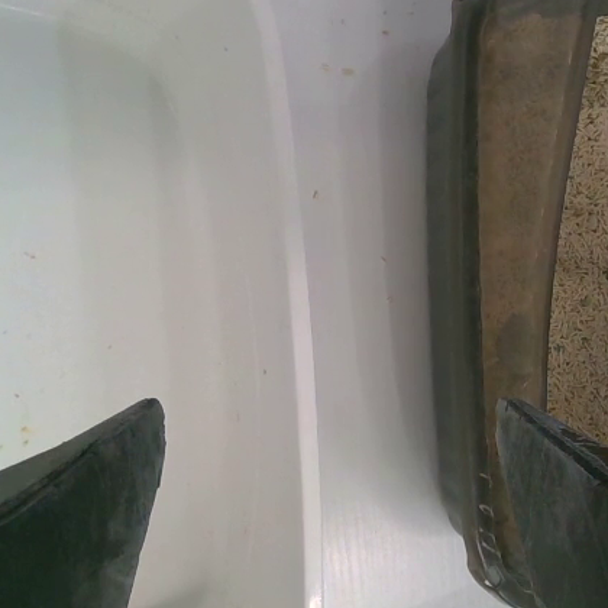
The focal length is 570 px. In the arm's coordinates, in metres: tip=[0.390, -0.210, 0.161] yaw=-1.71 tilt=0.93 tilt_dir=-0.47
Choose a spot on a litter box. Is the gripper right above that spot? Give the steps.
Litter box: pixel (488, 356)
Spot straight below the gripper: (217, 378)
Offset right in the picture: about 0.113 m
Offset up in the picture: about 0.010 m
Picture right, in the arm's axes = (cos(yaw), sin(yaw)) = (cos(-1.71), sin(-1.71)) = (-0.139, -0.990)
Picture up, in the arm's axes = (-sin(yaw), cos(yaw)) = (0.990, -0.139)
Move = offset right * picture right + offset up * picture up = 0.113 * (-0.139, -0.990) + 0.010 * (0.990, -0.139) = (-0.006, -0.113) m
Target = tip + move = (0.390, -0.210) + (-0.006, -0.113) = (0.384, -0.323) m
Length of the move = sqrt((-0.006)^2 + (-0.113)^2) = 0.113 m
Lined up (within 0.02 m)? 0.113 >= 0.02, so no
